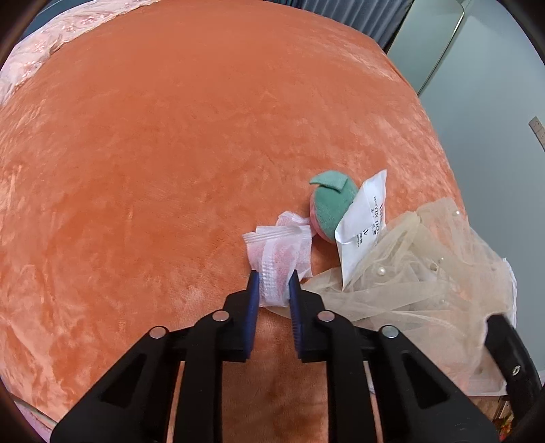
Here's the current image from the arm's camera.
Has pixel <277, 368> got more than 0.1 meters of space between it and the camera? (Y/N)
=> Y
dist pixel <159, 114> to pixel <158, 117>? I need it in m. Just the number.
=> 0.005
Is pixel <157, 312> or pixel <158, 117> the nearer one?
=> pixel <157, 312>
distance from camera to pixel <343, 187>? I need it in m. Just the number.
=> 0.165
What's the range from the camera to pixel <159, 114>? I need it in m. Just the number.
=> 0.197
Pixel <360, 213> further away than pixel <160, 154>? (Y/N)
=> N
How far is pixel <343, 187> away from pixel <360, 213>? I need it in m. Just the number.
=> 0.037
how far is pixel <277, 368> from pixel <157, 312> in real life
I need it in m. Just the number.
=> 0.098
